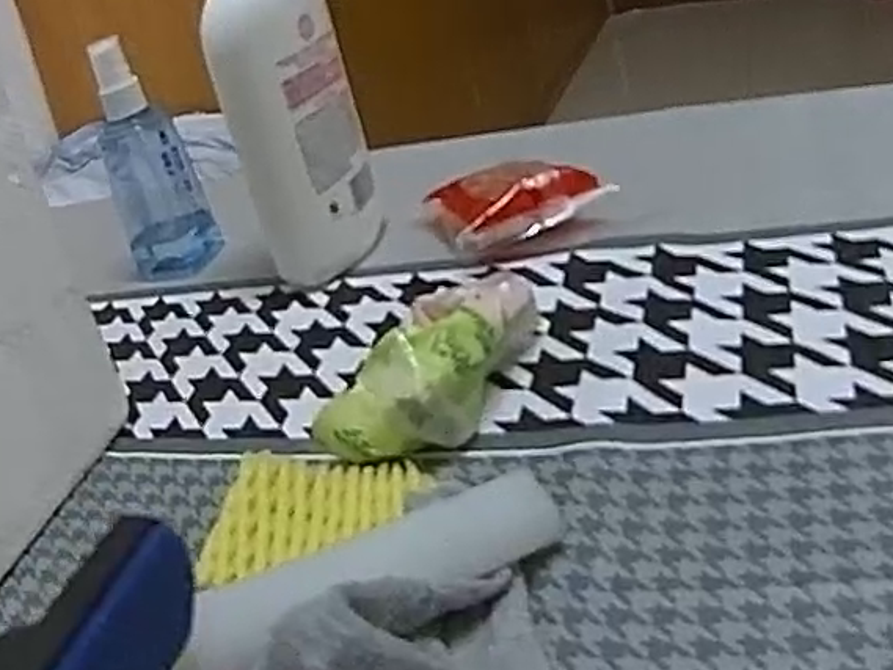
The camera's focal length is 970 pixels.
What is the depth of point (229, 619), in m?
0.18
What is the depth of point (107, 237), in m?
0.55
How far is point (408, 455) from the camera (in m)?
0.30
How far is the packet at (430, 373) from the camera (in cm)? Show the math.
Actual span ≈ 4.2 cm
Opposite edges: (384, 334), (484, 418)
Span in the image = sqrt((484 - 384)^2 + (418 - 334)^2) = 131 px
Distance = focal length * actual span / span in the image = 970 * 4.2 / 131 = 31.1 cm
